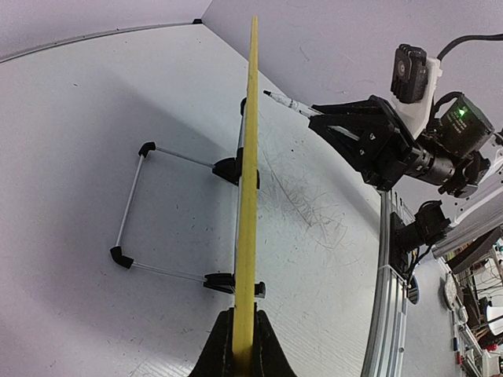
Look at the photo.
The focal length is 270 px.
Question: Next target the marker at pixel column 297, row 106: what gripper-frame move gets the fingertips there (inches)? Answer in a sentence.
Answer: The displacement from the fingertips to the marker at pixel column 297, row 106 in the end-effector frame is 2.0 inches right, 1.9 inches up and 7.7 inches forward.

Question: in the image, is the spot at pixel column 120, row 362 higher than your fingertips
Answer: No.

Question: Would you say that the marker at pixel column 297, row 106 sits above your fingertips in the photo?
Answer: Yes.

